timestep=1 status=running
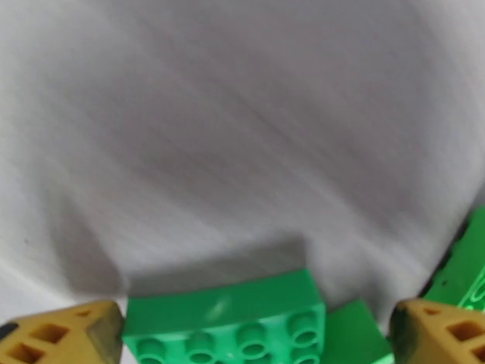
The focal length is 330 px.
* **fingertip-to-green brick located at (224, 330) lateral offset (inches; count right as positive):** -0.4
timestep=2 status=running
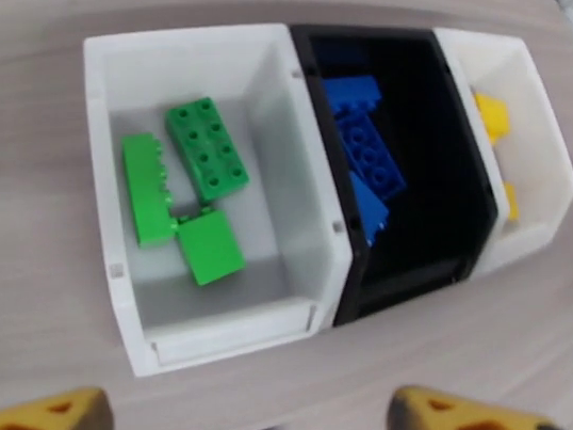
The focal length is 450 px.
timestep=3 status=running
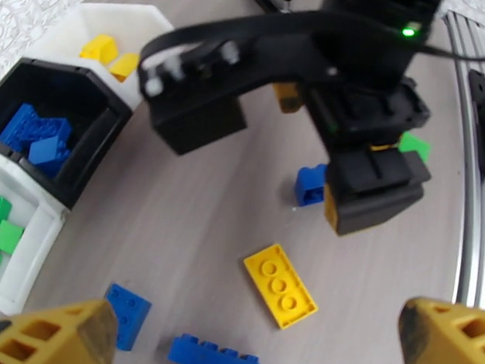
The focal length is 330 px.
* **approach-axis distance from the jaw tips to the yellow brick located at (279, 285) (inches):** 4.5
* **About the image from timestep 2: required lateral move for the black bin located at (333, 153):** right
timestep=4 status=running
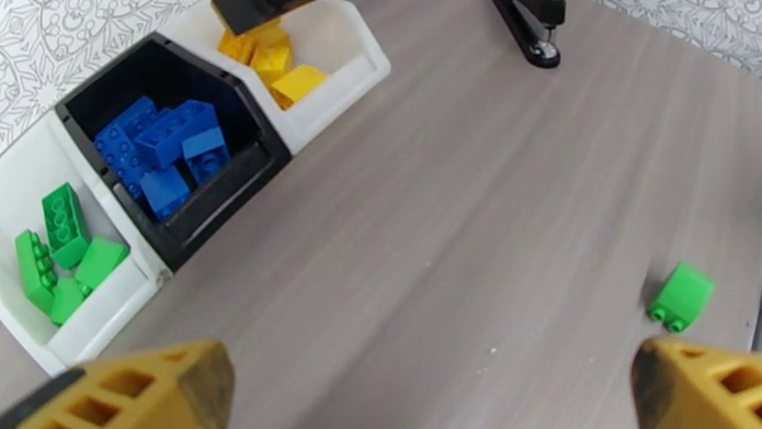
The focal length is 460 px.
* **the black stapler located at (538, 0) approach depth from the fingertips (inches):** 14.7
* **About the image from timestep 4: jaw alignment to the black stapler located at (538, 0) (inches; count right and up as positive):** 4.4, 0.8
